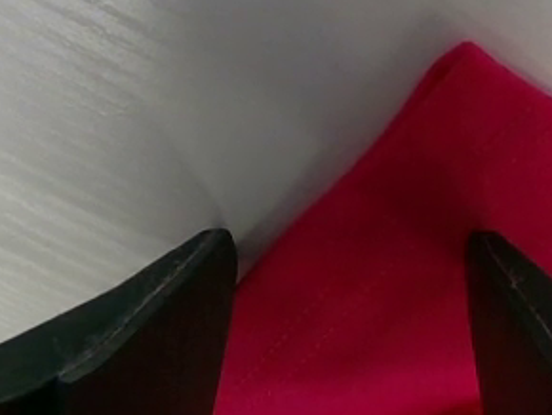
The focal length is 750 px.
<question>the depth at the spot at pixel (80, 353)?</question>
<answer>Its depth is about 3.5 inches.</answer>
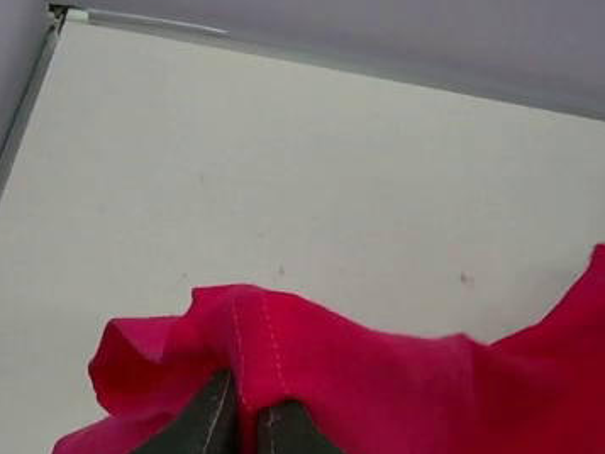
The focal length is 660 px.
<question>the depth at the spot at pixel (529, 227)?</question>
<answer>Its depth is about 29.1 inches.</answer>
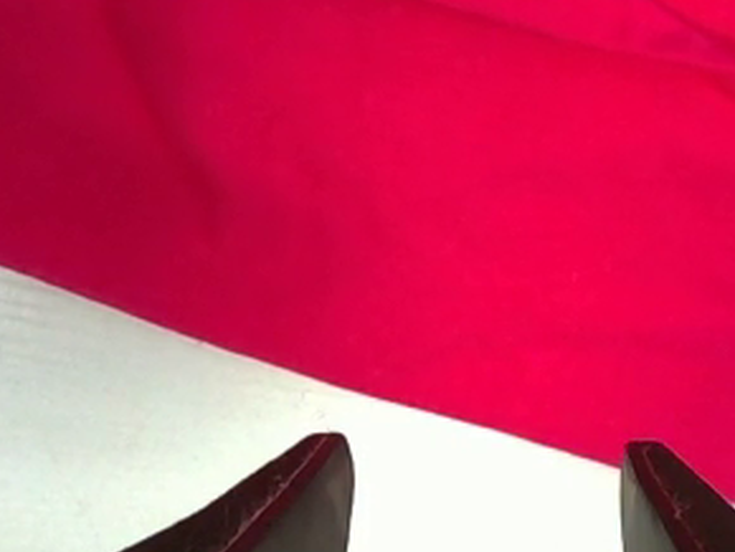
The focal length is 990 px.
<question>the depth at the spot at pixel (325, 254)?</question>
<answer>Its depth is about 10.5 inches.</answer>
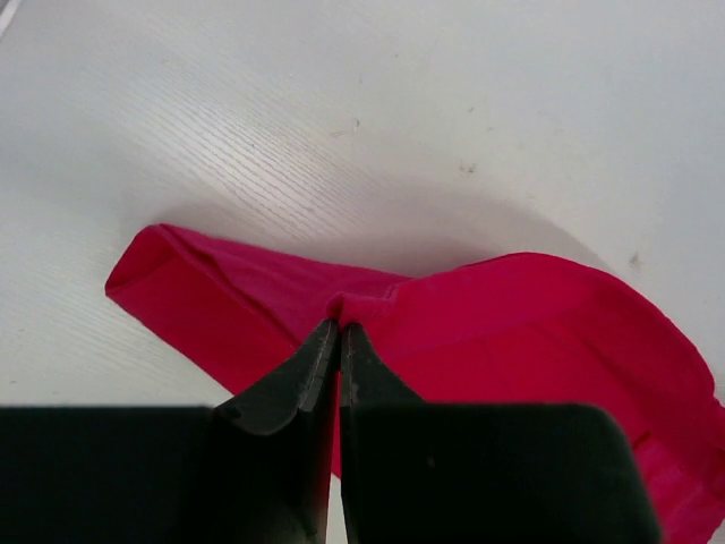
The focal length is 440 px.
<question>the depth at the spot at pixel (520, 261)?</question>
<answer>Its depth is about 13.4 inches.</answer>
